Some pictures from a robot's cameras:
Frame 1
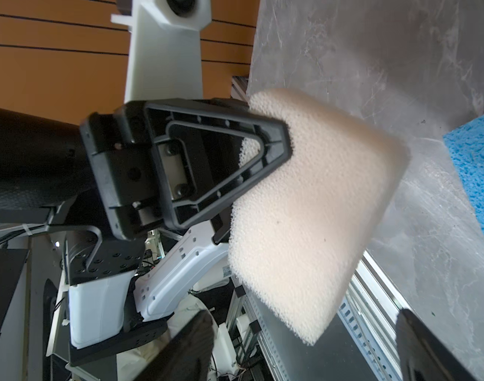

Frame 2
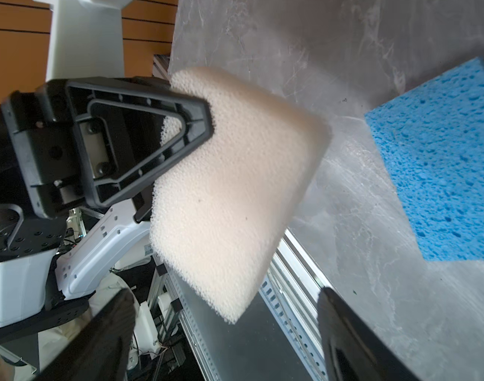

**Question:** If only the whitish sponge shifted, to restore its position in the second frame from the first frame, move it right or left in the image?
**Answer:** Left.

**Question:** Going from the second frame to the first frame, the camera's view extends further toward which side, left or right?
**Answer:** Left.

